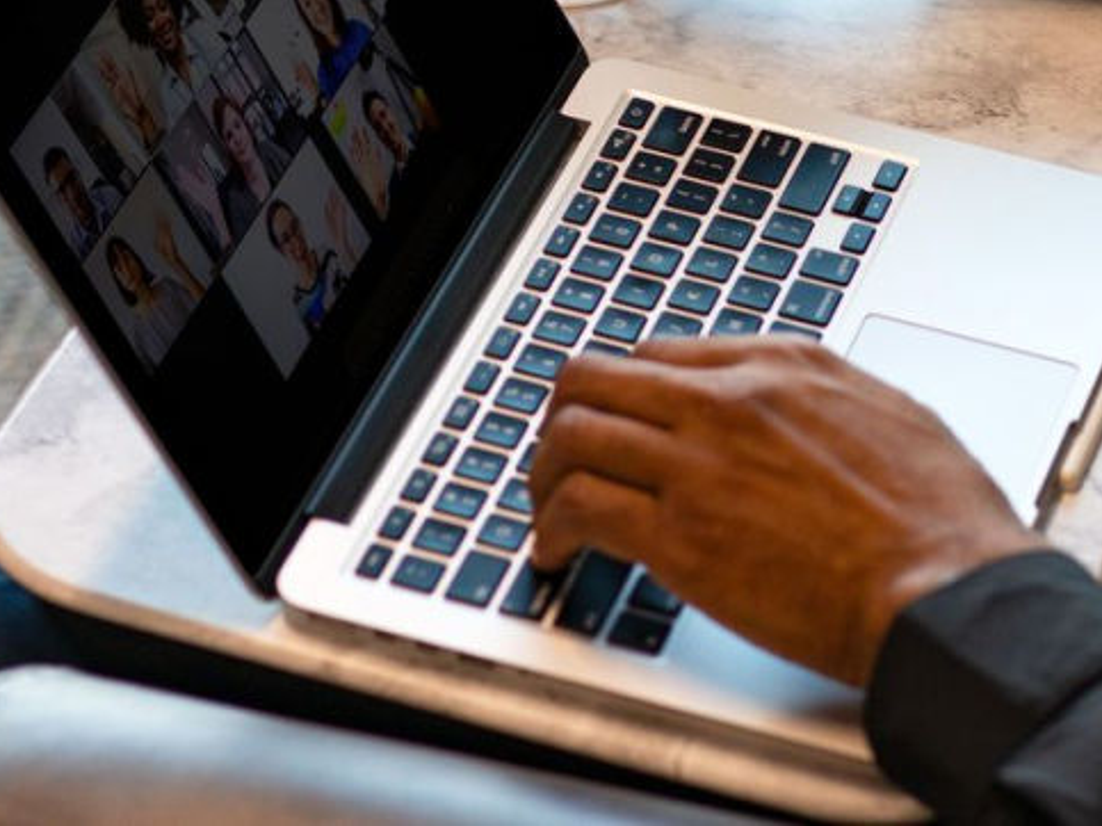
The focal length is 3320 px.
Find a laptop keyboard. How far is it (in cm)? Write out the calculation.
Location: (612, 295)
Edges: (430, 592), (790, 135)
Apparent span = √((790 − 430)² + (592 − 135)²) = 582 px
Actual span ≈ 19.9 cm
Distance = focal length × actual span / apparent span = 3320 × 19.9 / 582 = 113.5 cm
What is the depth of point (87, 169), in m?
1.02
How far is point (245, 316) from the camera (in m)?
1.07
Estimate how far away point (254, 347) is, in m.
1.07
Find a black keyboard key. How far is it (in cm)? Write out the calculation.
Location: (592, 594)
Edges: (571, 630), (612, 557)
Apparent span = √((612 − 571)² + (630 − 557)²) = 84 px
Actual span ≈ 2.6 cm
Distance = focal length × actual span / apparent span = 3320 × 2.6 / 84 = 102.8 cm
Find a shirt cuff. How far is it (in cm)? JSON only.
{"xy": [991, 671], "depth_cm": 100.4}
